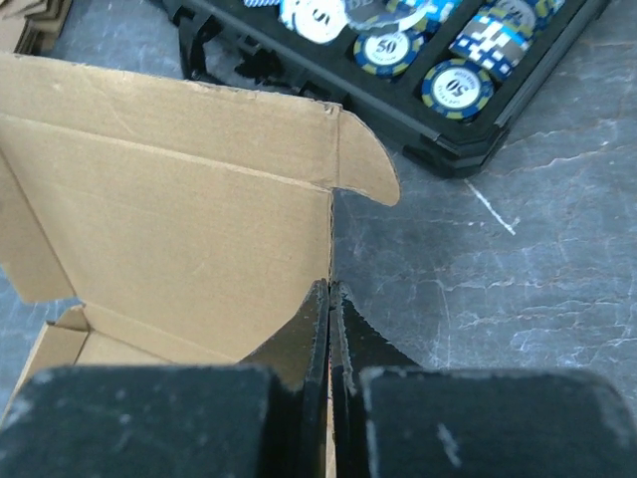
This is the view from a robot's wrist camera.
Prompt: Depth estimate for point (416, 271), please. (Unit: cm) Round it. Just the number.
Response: 28

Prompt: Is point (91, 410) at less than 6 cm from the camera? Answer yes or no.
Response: Yes

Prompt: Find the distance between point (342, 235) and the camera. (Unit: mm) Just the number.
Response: 297

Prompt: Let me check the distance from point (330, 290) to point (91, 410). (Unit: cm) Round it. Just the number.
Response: 10

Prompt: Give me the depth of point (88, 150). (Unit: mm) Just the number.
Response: 199

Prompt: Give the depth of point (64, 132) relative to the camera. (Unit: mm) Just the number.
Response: 199

